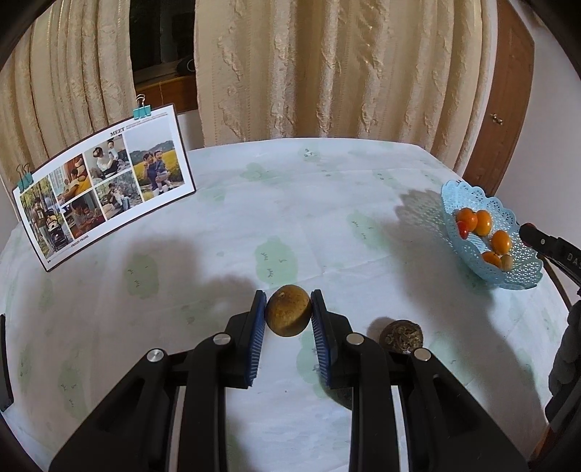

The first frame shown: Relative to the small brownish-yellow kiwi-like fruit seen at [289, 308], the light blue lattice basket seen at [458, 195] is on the right in the image.
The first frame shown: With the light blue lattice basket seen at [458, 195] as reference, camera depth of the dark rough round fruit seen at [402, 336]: closer.
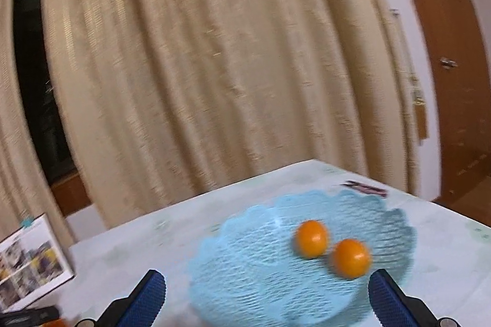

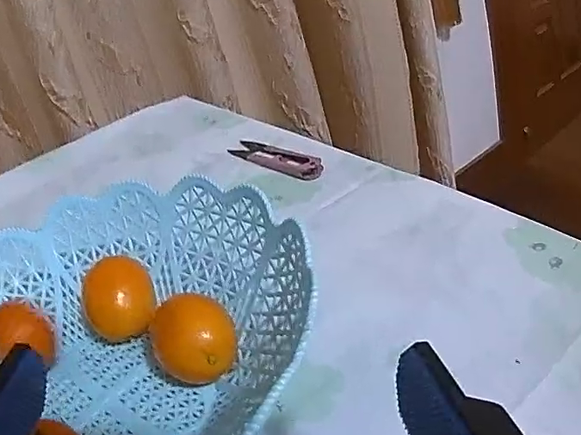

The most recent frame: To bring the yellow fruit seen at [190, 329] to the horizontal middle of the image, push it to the right.
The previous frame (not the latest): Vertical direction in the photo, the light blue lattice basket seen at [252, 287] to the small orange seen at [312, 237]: up.
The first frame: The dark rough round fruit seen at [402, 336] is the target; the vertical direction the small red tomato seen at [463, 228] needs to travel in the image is down.
